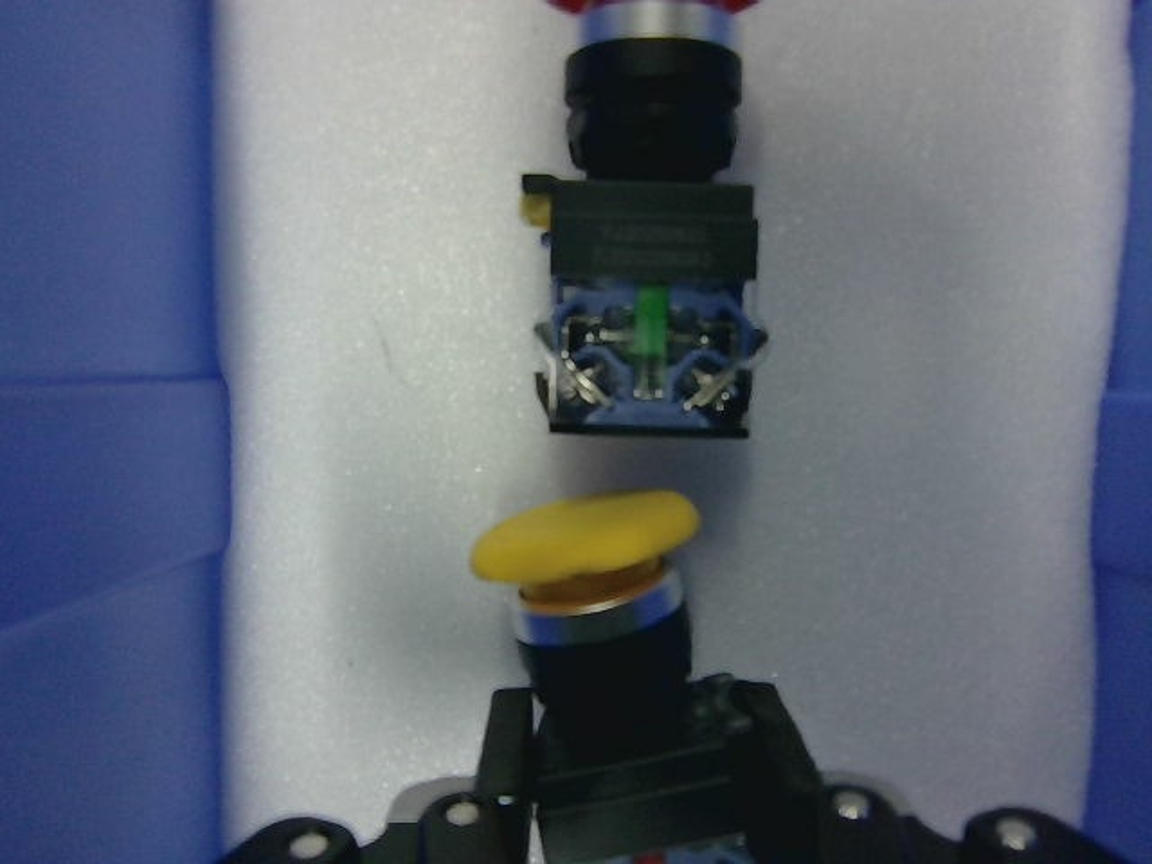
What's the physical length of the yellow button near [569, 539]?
Around 3.8 cm.
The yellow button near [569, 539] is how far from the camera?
Around 13.3 cm.
